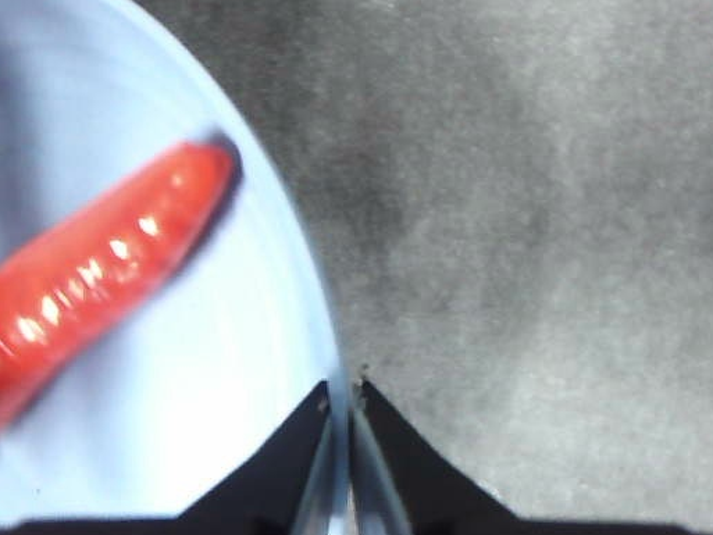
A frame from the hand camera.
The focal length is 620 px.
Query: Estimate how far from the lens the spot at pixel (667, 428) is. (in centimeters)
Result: 17 cm
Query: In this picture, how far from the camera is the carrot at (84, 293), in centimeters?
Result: 16 cm
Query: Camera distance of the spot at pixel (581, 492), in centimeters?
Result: 18 cm
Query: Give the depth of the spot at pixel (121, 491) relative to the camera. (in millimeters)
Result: 172 mm
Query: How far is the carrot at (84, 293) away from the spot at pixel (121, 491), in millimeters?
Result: 57 mm
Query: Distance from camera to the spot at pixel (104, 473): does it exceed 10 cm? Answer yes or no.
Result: yes
